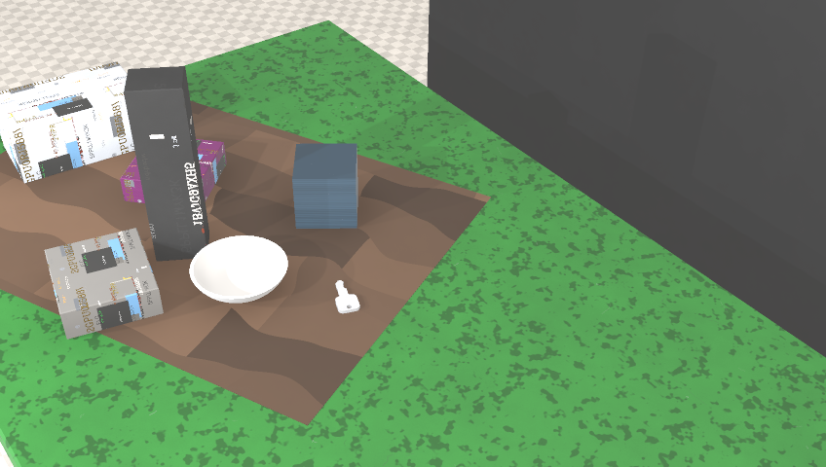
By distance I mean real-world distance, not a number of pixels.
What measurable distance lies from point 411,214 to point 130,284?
26.3cm

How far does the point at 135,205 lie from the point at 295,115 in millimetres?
209

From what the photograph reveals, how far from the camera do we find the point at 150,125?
30.49 inches

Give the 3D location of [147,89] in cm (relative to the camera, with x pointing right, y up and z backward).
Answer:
(-20.2, 11.0, -75.7)

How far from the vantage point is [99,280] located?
796mm

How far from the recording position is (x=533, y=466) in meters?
0.694

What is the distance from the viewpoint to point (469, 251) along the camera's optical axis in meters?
0.877

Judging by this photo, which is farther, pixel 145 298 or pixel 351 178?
pixel 351 178

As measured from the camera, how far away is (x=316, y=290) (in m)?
0.833

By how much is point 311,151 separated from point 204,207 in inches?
4.34

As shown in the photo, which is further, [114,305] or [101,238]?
[101,238]

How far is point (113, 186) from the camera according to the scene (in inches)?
37.18

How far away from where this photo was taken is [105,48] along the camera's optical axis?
285.6 cm

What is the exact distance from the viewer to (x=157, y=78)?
2.524ft

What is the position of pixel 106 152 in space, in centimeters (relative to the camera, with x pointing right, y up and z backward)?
(-30.1, 8.0, -97.5)

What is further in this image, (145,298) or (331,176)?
(331,176)

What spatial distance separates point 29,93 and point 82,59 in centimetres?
195.9
